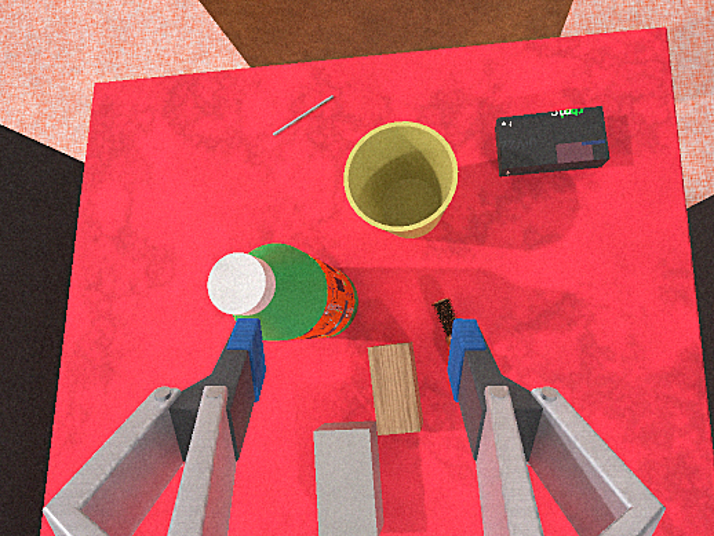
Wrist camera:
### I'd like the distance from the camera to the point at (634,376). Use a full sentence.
The camera sees the point at (634,376) at a depth of 32.8 centimetres.

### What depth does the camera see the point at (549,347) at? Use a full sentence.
Judging by eye, the point at (549,347) is 34.2 centimetres from the camera.

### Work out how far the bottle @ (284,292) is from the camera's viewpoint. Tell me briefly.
The bottle @ (284,292) lies at roughly 24.5 centimetres from the camera.

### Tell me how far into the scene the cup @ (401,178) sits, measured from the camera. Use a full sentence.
From where the picture was taken, the cup @ (401,178) is about 37.3 centimetres away.

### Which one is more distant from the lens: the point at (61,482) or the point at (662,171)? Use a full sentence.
Ranking the point at (61,482) and the point at (662,171) by depth, the farther comes out as the point at (61,482).

